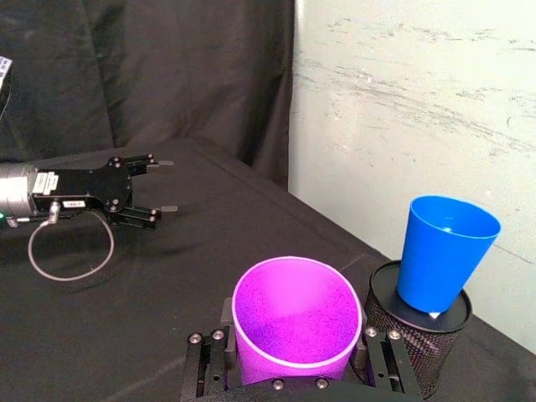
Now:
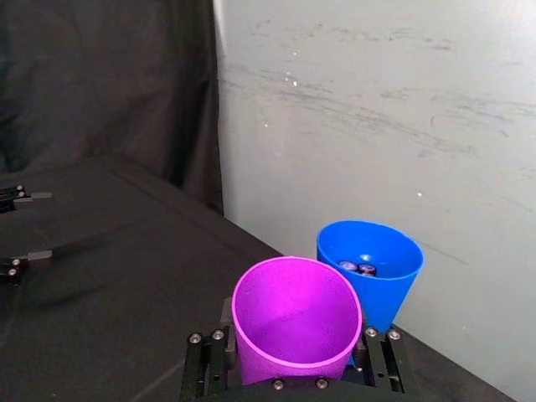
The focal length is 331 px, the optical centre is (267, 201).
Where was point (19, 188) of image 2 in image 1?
[150, 156]
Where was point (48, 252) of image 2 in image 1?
[175, 207]
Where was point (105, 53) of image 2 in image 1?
[198, 47]
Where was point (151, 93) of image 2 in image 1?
[232, 84]
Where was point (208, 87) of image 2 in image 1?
[282, 80]
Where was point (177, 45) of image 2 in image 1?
[259, 41]
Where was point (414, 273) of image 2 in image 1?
[493, 236]
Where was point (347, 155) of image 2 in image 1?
[415, 150]
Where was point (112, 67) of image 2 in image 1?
[203, 60]
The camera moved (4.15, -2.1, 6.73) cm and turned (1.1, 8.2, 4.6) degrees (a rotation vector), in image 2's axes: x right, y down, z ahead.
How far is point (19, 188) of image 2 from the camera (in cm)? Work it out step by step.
In image 1: (150, 156)
Lens distortion: small
Corrected for the turn = (150, 156) rotated by (-1.1, -8.2, -4.6) degrees = (91, 172)
Disparity in x = 91 - 19 = 72 px
Pixels from centre = 91 - 267 = -176 px
Depth = (focal length * move right - pixels from centre * move ahead) / disparity = (331 * 4.15 - (-176) * 6.73) / 72 = (1373.65 - (-1184.48)) / 72 = 2558.13 / 72 = 35.5 cm
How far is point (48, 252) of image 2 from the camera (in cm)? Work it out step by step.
In image 1: (175, 207)
Lens distortion: small
Corrected for the turn = (175, 207) rotated by (-1.1, -8.2, -4.6) degrees = (123, 224)
Disparity in x = 123 - 48 = 75 px
Pixels from centre = 123 - 267 = -144 px
Depth = (focal length * move right - pixels from centre * move ahead) / disparity = (331 * 4.15 - (-144) * 6.73) / 75 = (1373.65 - (-969.12)) / 75 = 2342.77 / 75 = 31.2 cm
